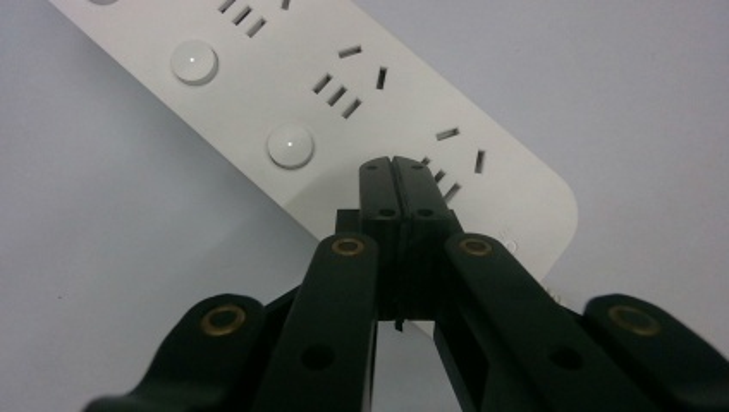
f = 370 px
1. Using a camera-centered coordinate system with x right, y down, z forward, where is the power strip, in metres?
(-0.027, -0.044, 0.124)
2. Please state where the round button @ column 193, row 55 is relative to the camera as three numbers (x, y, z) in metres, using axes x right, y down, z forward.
(-0.057, -0.050, 0.123)
